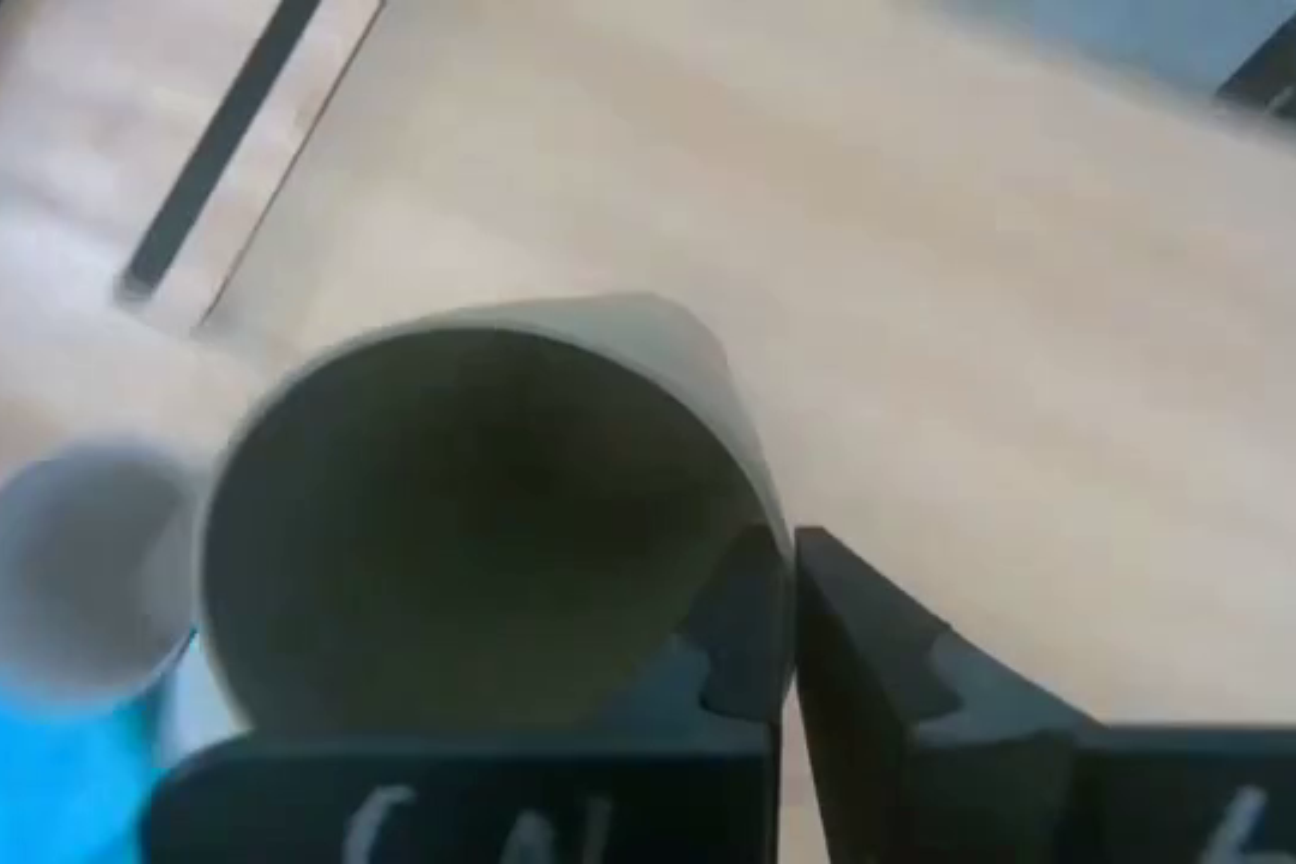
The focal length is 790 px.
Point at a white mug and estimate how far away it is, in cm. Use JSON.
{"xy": [80, 543], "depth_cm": 33.5}
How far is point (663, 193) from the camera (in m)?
0.255
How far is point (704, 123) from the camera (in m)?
0.258
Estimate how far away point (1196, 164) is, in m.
0.248
